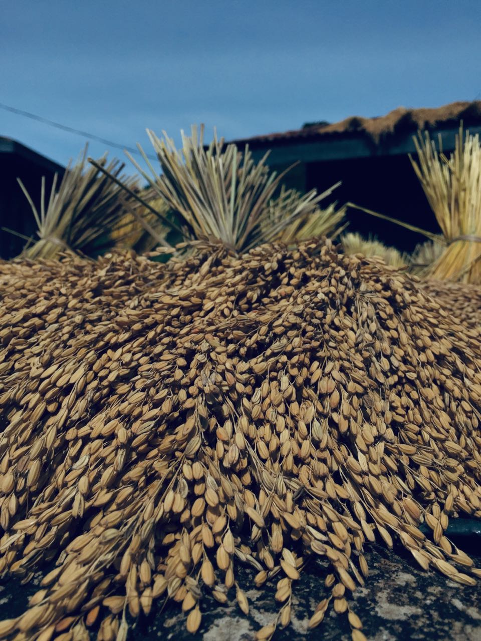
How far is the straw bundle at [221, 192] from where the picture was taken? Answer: Its depth is about 71.8 cm.
